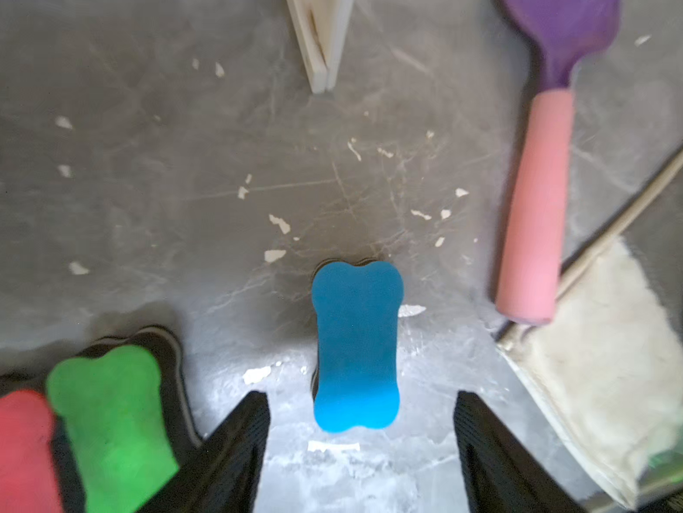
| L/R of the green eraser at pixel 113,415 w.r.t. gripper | Left |
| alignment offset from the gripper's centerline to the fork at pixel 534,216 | Right: 8.5 cm and up: 3.5 cm |
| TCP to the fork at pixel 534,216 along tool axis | 6.8 cm |
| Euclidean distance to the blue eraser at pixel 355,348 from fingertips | 3.2 cm |
